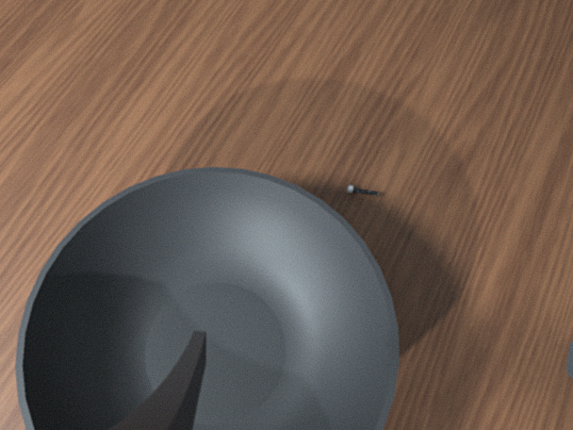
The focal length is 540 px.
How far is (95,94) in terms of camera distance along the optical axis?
338mm

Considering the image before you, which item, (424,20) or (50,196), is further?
(424,20)

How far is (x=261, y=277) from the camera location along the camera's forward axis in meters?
0.28

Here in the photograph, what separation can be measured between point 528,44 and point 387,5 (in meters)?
0.10

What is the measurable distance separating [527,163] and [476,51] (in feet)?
0.29

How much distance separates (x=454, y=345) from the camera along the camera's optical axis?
27.9 centimetres

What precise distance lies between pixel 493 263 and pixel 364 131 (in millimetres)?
106

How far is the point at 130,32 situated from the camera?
361 mm

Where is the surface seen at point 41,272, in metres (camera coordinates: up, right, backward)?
(-0.026, -0.111, -0.241)

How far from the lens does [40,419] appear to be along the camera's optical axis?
0.716ft

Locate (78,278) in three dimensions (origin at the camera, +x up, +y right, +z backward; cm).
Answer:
(-3.0, -10.0, -25.6)

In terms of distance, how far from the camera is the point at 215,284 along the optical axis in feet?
0.93

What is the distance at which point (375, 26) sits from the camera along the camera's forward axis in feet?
1.22

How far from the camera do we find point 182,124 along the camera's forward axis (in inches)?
13.03

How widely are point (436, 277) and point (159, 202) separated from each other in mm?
151

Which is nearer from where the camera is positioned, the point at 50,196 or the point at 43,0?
the point at 50,196
